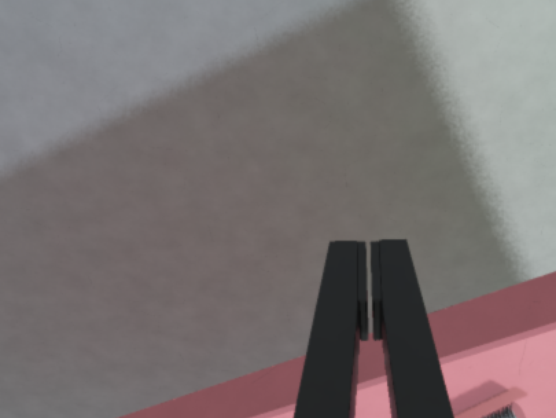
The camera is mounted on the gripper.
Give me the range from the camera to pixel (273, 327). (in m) It's about 1.44 m away.
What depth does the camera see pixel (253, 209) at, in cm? It's roughly 118 cm from the lens.
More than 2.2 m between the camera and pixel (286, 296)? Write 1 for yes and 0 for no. 0
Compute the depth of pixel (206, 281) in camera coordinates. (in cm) 134 cm.
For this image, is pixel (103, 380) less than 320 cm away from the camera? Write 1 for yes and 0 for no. 1
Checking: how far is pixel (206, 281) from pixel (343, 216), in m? ~0.38 m
